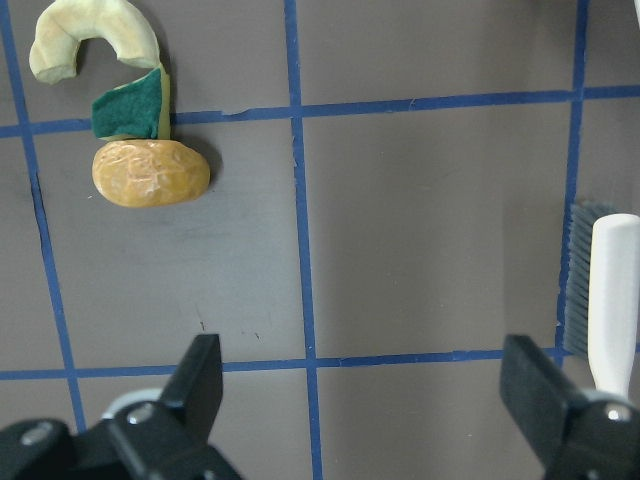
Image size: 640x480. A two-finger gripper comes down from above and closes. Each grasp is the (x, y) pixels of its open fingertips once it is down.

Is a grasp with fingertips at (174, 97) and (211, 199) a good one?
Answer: No

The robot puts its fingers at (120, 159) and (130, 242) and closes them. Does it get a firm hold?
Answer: No

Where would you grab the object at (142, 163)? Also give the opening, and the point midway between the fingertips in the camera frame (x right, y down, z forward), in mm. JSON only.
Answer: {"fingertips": [[152, 128], [157, 218]], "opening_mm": 74, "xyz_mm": [-141, -54, 384]}

